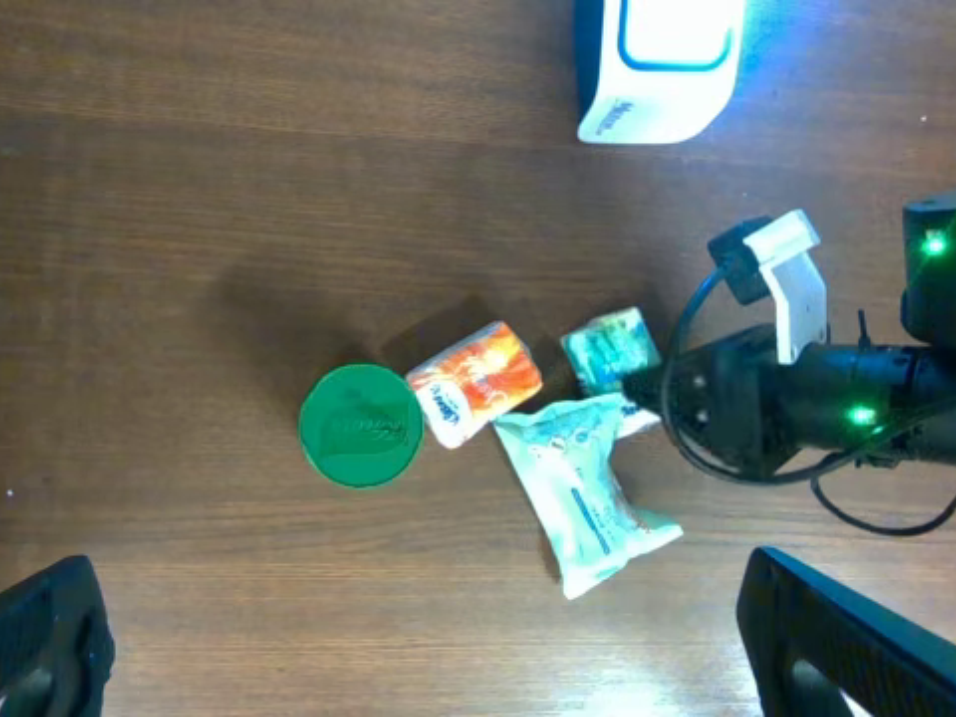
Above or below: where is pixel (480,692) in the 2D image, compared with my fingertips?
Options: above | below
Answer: below
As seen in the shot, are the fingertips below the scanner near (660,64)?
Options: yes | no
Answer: yes
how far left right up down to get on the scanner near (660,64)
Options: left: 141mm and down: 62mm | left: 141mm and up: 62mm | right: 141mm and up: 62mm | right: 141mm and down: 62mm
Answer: right: 141mm and up: 62mm
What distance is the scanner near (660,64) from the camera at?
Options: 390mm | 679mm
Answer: 390mm
